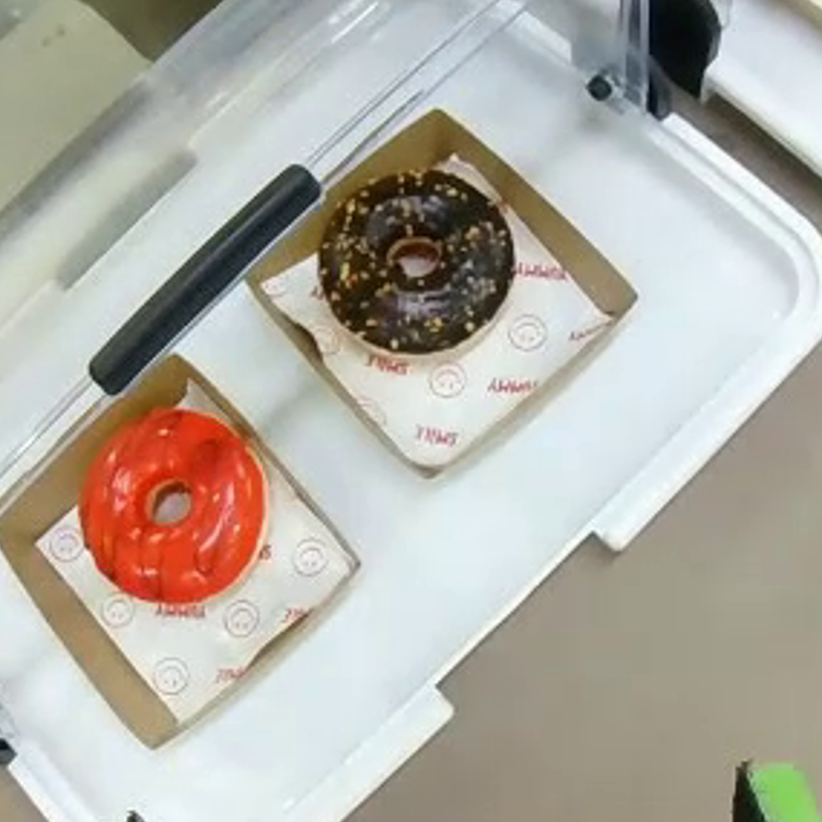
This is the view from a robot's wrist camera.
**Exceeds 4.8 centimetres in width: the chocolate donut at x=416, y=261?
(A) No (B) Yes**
B

